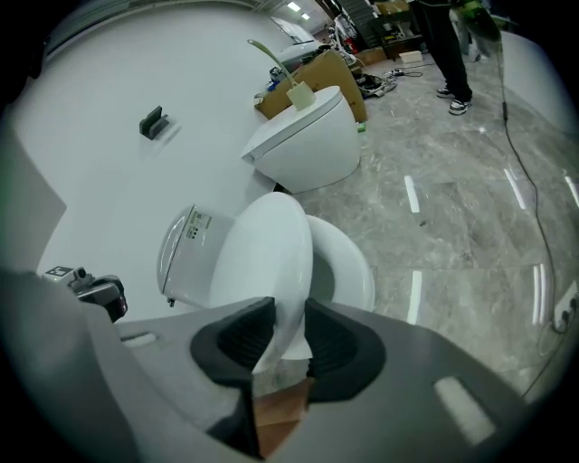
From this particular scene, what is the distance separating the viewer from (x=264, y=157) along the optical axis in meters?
0.766

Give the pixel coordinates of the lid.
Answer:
(266, 262)

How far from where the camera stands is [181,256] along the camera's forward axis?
16.55 inches

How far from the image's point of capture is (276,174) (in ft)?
2.946

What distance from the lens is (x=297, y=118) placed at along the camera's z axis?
522 mm

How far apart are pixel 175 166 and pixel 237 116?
685 mm

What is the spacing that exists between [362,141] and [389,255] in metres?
0.870

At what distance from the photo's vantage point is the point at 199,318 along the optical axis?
0.200 feet

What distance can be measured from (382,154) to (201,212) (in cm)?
104.6

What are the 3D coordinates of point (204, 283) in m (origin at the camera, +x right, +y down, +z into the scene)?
(-0.331, 0.206, 0.452)

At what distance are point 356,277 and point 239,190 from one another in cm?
95.1

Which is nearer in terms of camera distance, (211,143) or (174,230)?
(174,230)

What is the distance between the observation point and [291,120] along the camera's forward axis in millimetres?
551

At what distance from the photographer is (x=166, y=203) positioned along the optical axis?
58.9cm

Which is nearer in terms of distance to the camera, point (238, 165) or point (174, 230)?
point (174, 230)

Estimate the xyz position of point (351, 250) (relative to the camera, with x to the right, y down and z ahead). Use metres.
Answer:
(0.100, 0.034, 0.211)

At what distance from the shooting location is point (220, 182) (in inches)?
32.54
